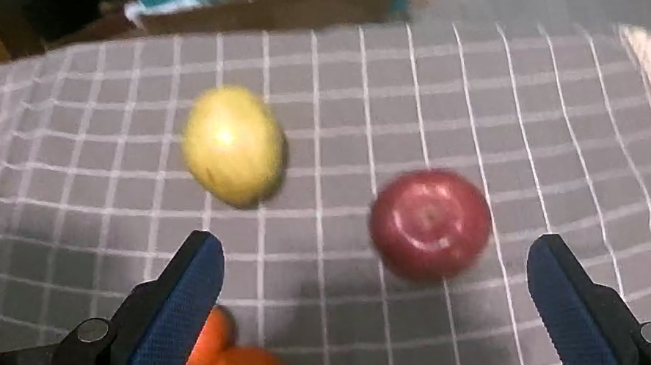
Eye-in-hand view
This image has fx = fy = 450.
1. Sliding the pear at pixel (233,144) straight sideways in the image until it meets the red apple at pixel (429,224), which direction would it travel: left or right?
Right
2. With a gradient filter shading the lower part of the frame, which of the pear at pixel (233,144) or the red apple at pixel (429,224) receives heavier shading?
The red apple
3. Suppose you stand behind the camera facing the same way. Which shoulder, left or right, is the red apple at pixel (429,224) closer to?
Right
